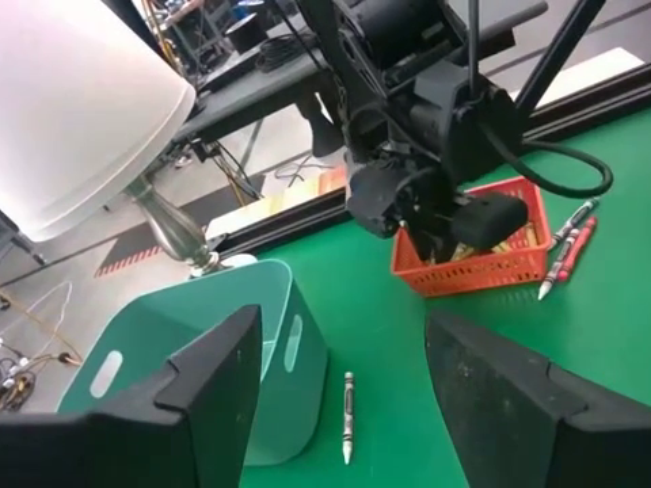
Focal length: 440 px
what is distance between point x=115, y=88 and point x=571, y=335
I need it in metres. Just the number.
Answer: 0.471
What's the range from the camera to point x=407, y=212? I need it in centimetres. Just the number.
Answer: 38.9
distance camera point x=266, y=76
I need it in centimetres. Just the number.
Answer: 97.6
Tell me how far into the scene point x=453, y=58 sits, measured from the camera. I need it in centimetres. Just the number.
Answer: 33.5
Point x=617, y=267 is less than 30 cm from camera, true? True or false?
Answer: false
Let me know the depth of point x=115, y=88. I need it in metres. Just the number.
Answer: 0.408
